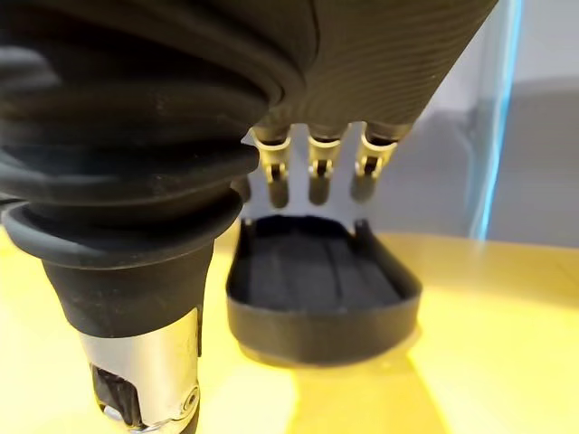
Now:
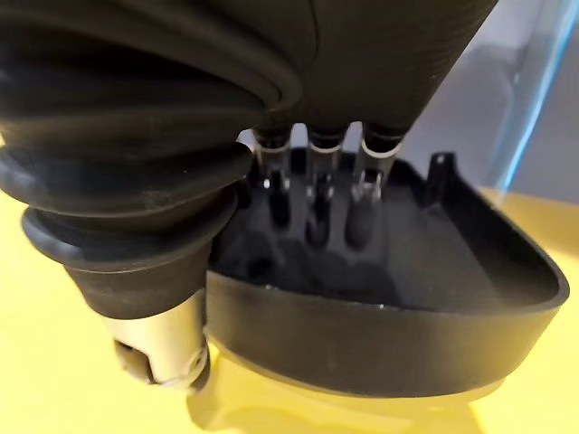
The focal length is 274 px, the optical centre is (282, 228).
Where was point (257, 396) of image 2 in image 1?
out of view
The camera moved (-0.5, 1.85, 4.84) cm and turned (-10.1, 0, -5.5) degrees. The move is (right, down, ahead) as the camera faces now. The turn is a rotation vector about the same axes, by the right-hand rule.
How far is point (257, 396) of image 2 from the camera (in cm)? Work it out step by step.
Same point in image 1: out of view, so can't triangulate
Depth ~ 11.5 cm
